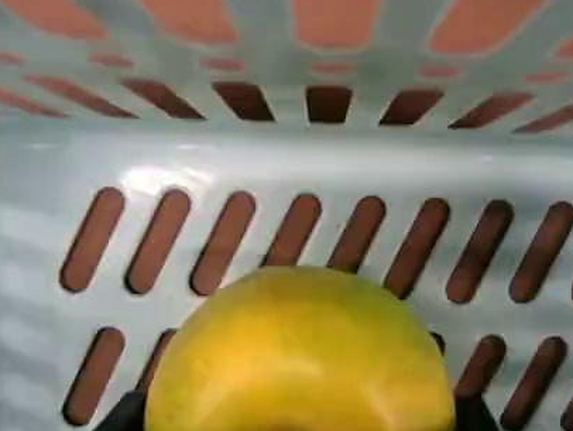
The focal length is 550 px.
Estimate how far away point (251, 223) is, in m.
0.185
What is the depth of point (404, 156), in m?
0.182
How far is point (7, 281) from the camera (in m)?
0.183
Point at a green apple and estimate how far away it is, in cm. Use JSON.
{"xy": [301, 404], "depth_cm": 11.4}
